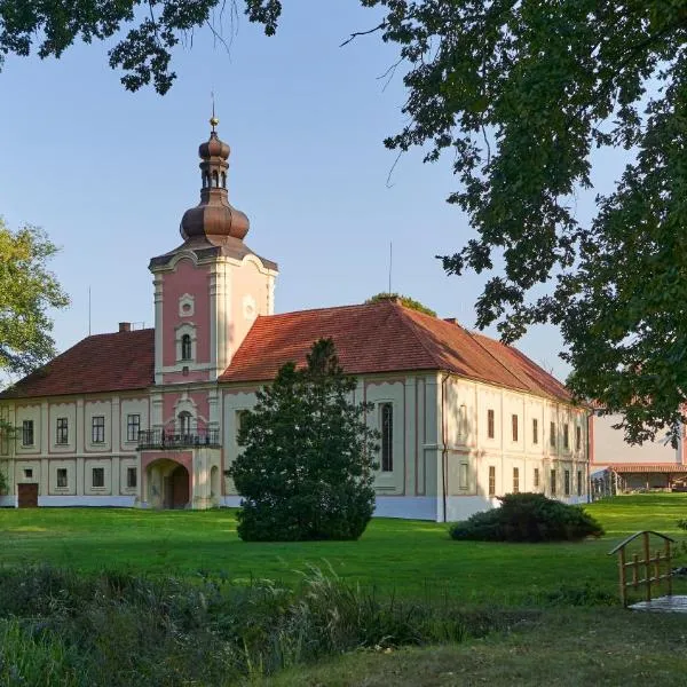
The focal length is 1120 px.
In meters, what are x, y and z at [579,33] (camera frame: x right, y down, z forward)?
(2.52, -3.30, 11.95)

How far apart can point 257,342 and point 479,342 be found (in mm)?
11782

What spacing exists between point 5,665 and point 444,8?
11011mm

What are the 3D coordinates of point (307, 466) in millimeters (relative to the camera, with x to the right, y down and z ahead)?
(-895, 3053, 27781)

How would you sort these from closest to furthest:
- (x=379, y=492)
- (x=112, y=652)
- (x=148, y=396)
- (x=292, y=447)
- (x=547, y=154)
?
1. (x=112, y=652)
2. (x=547, y=154)
3. (x=292, y=447)
4. (x=379, y=492)
5. (x=148, y=396)

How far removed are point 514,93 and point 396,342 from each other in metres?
35.0

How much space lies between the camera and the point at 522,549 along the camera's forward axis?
2475 centimetres

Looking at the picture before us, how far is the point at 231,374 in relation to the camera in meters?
51.2

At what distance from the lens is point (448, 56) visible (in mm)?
16156

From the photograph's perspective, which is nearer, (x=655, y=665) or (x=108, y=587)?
(x=655, y=665)

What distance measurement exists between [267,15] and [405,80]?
3133 millimetres

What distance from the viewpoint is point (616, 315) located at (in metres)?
12.5

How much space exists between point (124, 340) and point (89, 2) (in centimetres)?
4668

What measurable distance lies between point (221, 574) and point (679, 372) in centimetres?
604

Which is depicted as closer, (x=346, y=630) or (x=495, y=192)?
(x=346, y=630)

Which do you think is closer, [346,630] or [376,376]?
[346,630]

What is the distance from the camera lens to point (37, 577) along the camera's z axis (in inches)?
552

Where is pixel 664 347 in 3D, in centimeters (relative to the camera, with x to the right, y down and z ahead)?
(366, 5, 1277)

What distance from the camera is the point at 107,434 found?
55219 millimetres

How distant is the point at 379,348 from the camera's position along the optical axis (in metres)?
47.6

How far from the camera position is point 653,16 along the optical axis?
11.7 meters

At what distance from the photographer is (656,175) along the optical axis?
15.9 m

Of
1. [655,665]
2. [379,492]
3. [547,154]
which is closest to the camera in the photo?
[655,665]
